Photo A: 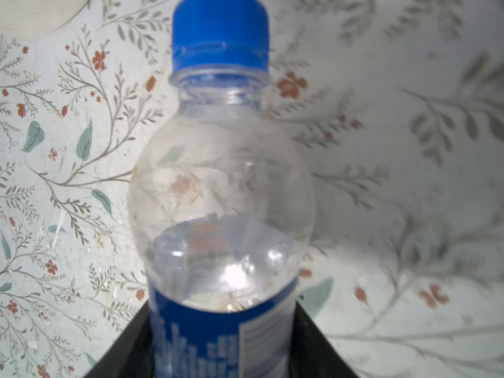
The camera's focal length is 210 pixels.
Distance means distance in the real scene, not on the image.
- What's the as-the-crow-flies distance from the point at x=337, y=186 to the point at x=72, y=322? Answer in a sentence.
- A straight line from the point at x=337, y=186 to the point at x=72, y=322 would be 0.26 metres long.
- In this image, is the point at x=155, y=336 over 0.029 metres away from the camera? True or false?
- True.
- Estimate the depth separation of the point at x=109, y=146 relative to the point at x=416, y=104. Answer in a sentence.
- Relative to the camera, the point at x=109, y=146 is deeper than the point at x=416, y=104 by 0.03 metres.
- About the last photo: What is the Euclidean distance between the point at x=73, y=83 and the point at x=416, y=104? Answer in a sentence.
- As the crow flies, the point at x=73, y=83 to the point at x=416, y=104 is 0.22 metres.
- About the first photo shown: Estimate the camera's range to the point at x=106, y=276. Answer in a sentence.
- The point at x=106, y=276 lies at roughly 0.17 metres from the camera.
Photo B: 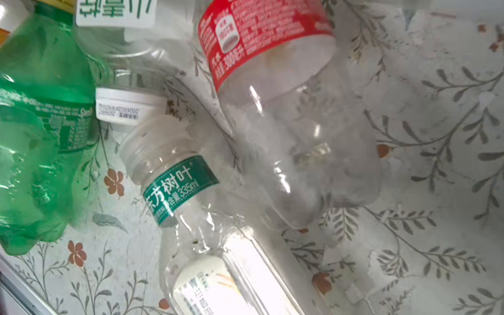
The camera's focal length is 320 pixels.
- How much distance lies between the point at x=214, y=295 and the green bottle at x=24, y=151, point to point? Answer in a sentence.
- Measured point to point, the point at x=214, y=295 and the green bottle at x=24, y=151 are 0.13 metres apart.
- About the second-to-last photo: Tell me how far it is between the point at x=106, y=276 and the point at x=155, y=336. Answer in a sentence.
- The point at x=106, y=276 and the point at x=155, y=336 sit about 0.14 metres from each other.
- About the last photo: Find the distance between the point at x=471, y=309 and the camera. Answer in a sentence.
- Relative to the camera, the point at x=471, y=309 sits at a depth of 0.17 metres.
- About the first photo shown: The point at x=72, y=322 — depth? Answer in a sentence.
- Relative to the camera, the point at x=72, y=322 sits at a depth of 0.18 metres.
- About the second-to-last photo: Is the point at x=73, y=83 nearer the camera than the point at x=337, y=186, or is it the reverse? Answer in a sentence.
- Out of the point at x=73, y=83 and the point at x=337, y=186, closest to the camera is the point at x=337, y=186.
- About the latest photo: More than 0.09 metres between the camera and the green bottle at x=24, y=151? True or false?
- True.
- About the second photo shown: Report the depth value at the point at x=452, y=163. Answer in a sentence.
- The point at x=452, y=163 lies at roughly 0.17 metres from the camera.
